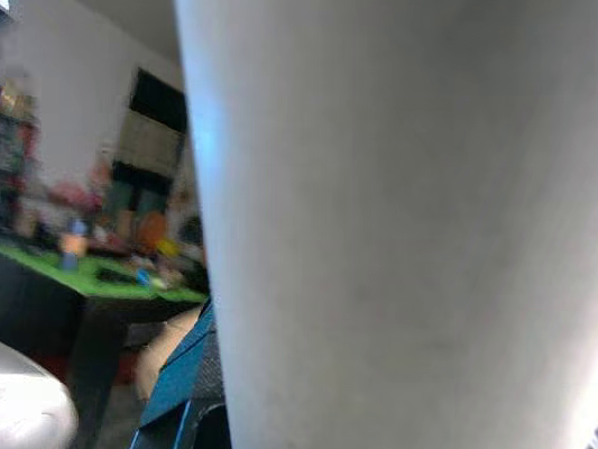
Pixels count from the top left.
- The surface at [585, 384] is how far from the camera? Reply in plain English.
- Close to 2.0 inches.
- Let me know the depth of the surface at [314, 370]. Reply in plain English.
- Estimated at 2.0 inches.
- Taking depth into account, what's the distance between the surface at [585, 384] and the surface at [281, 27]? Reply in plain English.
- My estimate is 2.0 inches.
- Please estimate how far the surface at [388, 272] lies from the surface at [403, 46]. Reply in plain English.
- Estimated: 0.8 inches.
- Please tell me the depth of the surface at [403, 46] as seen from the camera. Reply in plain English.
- Its depth is about 1.4 inches.
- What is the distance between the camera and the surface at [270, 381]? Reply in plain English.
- Depth: 2.2 inches.
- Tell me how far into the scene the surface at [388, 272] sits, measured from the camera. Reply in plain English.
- 1.7 inches.
